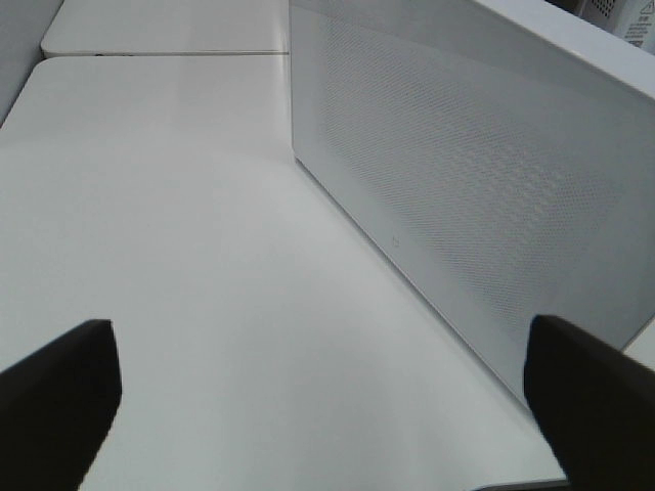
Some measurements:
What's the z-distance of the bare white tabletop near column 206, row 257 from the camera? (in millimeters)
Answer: Maybe 450 millimeters.
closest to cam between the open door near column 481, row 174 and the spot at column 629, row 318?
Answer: Going with the spot at column 629, row 318.
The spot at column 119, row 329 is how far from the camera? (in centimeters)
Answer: Estimated at 40.0 centimeters.
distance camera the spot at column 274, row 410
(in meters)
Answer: The camera is 0.360 meters from the spot at column 274, row 410.
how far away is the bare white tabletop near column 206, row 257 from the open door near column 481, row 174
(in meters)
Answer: 0.255 meters
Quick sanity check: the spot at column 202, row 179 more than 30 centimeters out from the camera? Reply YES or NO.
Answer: YES
